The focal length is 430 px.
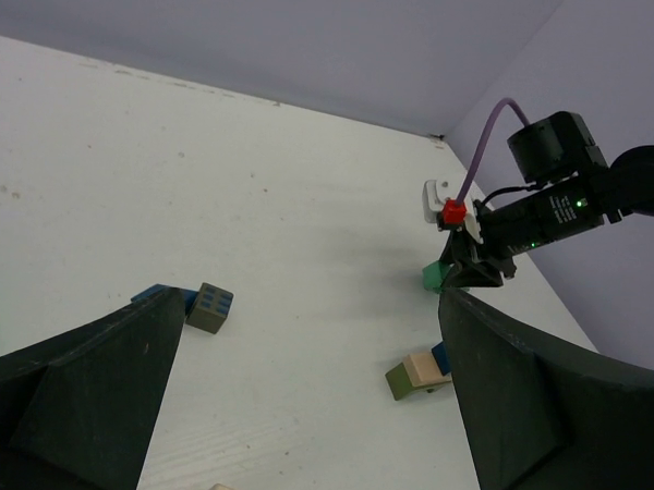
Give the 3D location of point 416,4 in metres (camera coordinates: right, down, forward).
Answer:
(0.145, -0.388, 0.680)

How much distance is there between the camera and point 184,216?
44.5cm

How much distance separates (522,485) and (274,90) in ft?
2.301

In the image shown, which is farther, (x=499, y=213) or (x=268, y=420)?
(x=499, y=213)

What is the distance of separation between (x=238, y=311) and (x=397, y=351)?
193 mm

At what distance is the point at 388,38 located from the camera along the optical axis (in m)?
0.712

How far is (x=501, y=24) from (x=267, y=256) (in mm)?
651

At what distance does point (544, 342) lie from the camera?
91 mm

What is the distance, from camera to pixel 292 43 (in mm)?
653

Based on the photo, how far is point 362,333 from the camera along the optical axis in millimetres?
473

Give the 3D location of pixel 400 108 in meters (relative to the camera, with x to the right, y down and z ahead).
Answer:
(0.148, -0.275, 0.855)

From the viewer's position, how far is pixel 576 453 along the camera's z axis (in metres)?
0.067

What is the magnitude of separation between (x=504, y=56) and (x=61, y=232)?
2.760 feet

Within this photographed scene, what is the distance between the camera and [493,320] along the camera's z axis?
0.106m

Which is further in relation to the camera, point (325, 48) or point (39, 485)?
point (325, 48)

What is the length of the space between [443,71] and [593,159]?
488 millimetres

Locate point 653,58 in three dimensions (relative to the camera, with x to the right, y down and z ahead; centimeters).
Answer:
(52.5, -30.1, 67.3)

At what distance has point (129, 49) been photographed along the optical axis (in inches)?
22.29

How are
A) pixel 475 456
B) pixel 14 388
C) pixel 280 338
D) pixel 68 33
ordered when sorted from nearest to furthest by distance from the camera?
1. pixel 14 388
2. pixel 475 456
3. pixel 280 338
4. pixel 68 33

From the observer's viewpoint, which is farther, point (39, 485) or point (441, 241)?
point (441, 241)

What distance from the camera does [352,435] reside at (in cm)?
38.9

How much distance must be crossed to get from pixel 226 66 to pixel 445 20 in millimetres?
384

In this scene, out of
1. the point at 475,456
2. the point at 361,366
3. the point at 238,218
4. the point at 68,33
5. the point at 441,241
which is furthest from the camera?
the point at 441,241
